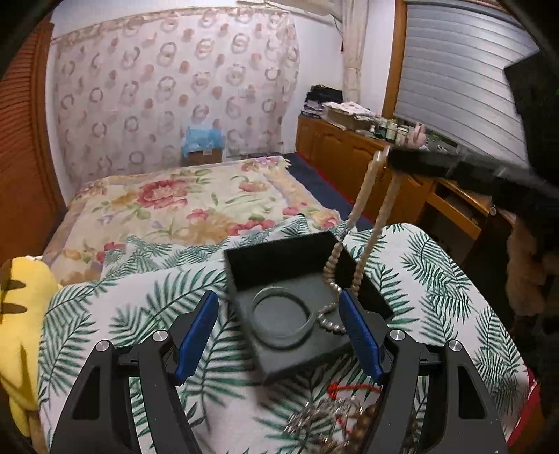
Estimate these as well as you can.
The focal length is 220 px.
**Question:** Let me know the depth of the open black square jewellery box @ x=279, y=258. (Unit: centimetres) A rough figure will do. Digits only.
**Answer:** 24

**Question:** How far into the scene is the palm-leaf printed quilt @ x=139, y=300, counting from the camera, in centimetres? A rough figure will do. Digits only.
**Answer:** 21

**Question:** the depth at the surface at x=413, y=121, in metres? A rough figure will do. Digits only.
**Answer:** 1.34

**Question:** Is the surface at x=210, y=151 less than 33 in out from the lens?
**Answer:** no

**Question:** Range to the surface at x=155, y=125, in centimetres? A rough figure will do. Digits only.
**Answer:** 144

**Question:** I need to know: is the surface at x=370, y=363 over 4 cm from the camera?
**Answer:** yes

